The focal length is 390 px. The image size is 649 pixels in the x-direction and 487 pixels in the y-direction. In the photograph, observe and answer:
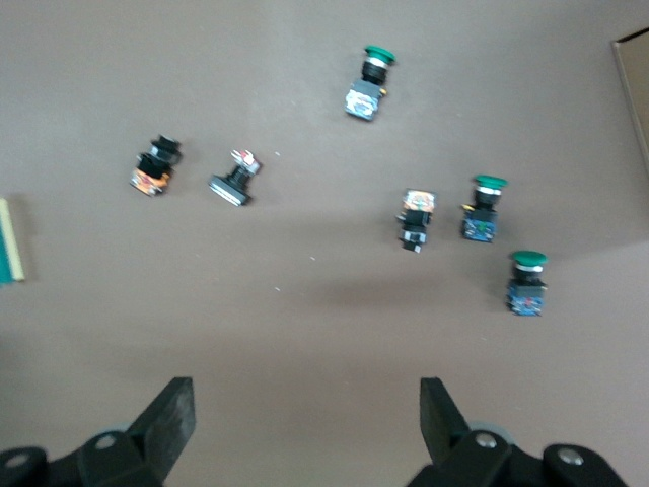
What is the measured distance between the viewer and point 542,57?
45.1cm

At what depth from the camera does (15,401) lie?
63.7cm

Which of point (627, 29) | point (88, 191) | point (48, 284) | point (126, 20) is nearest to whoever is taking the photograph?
point (627, 29)

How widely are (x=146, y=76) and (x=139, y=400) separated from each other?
47.8 cm

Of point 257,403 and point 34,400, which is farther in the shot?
point 34,400

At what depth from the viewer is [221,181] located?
492 millimetres

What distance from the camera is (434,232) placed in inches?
20.01

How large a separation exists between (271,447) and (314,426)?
8.2cm

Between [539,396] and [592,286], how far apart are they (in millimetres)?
168

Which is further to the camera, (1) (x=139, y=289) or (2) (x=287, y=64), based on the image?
(1) (x=139, y=289)

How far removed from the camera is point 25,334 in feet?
1.99

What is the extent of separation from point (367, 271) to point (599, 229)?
0.968 ft

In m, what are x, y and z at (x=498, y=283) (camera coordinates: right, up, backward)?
(0.225, -0.051, -0.514)

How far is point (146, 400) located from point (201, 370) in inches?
4.33

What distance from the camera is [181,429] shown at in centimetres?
13.9

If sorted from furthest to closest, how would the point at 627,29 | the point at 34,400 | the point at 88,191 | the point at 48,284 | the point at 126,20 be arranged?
the point at 34,400, the point at 48,284, the point at 88,191, the point at 126,20, the point at 627,29

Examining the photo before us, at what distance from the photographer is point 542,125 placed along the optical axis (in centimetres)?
46.7

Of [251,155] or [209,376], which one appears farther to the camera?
[209,376]

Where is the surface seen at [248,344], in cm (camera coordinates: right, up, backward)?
(-11.4, -14.5, -57.1)

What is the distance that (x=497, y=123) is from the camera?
47.2cm

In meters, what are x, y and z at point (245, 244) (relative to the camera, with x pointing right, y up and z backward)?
(-0.111, 0.001, -0.538)

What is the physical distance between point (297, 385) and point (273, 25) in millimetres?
485

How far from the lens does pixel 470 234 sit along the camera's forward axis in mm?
486
